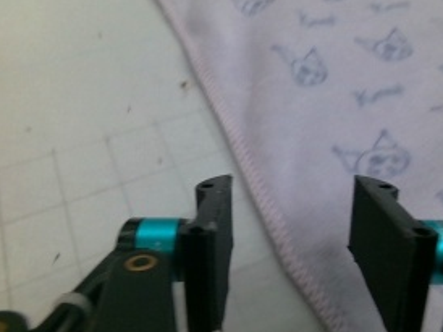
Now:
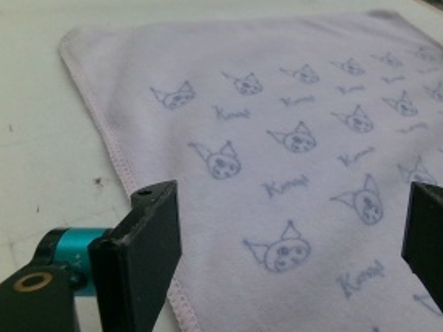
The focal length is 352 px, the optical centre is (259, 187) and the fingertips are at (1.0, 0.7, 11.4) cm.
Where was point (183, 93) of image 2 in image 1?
out of view
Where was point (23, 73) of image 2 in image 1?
out of view
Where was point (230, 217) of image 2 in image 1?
[317, 124]
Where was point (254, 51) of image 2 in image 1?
out of view
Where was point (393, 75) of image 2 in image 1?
out of view
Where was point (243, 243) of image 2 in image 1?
[332, 150]
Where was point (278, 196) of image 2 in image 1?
[370, 105]
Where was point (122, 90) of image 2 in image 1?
out of view
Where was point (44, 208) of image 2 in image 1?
[135, 108]
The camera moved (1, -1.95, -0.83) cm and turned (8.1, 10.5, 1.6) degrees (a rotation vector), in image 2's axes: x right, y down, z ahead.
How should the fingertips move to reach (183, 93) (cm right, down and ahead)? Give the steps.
Same point in image 1: out of view, so can't triangulate
Depth by eye ≈ 22.4 cm
Right of the camera = (x - centre x) · depth / focal length = (183 - 259) · 22.4 / 352 = -4.8 cm
Down from the camera = (y - centre y) · depth / focal length = (93 - 187) · 22.4 / 352 = -6.0 cm
Offset = (right, down, depth) - fingertips = (-4.8, -6.0, 22.4) - (1.0, 0.7, 11.4) = (-5.8, -6.7, 11.0) cm
Is that point where the fingertips would close? no
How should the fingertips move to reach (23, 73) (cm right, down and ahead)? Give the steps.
Same point in image 1: out of view, so can't triangulate
Depth by eye ≈ 20.5 cm
Right of the camera ≈ -13.9 cm
Down from the camera ≈ -6.7 cm
Offset = (right, down, depth) - fingertips = (-13.9, -6.7, 20.5) - (1.0, 0.7, 11.4) = (-14.9, -7.4, 9.1) cm
Is that point where the fingertips would close? no
